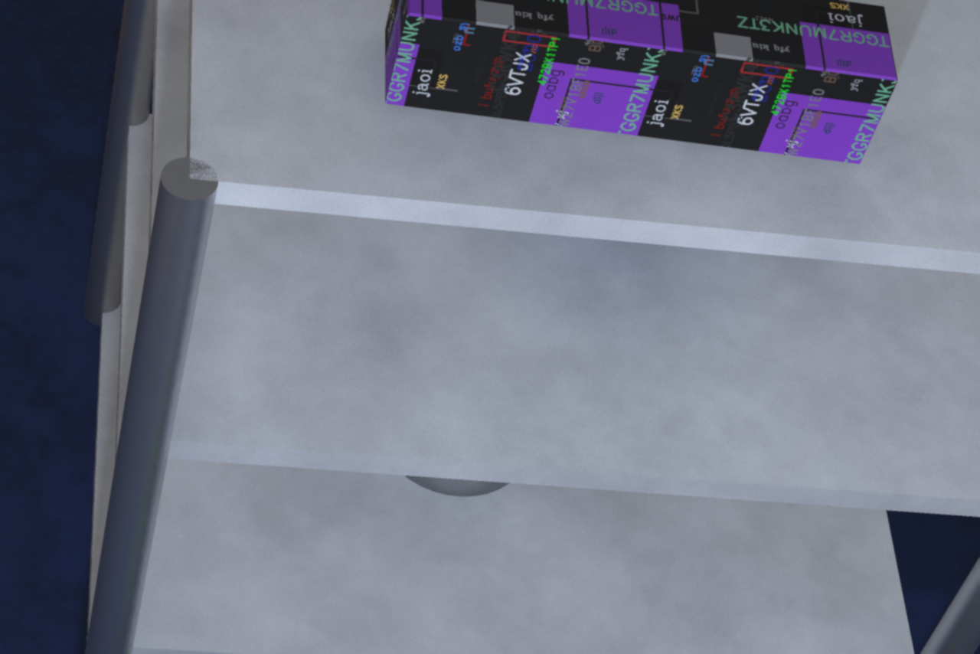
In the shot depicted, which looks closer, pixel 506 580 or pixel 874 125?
pixel 874 125

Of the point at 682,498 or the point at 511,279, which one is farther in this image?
the point at 682,498

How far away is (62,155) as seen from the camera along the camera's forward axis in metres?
1.480

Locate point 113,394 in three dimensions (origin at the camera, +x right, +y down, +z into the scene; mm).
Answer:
(-200, 36, 1364)

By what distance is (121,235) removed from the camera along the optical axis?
135.1 cm

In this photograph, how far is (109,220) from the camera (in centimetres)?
134.1

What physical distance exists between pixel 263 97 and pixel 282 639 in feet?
0.989

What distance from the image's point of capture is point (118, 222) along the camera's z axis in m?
1.342

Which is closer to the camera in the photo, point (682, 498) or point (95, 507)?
point (682, 498)

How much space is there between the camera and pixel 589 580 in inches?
45.91

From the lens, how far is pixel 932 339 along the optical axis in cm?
110.1

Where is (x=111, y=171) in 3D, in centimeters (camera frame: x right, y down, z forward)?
(-19.4, -8.0, 131.4)

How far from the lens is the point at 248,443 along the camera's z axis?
990 mm

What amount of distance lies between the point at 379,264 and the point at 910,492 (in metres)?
0.237

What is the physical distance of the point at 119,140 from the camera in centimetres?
129.5

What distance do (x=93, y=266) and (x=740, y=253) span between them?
41.6cm

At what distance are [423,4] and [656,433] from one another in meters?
0.235
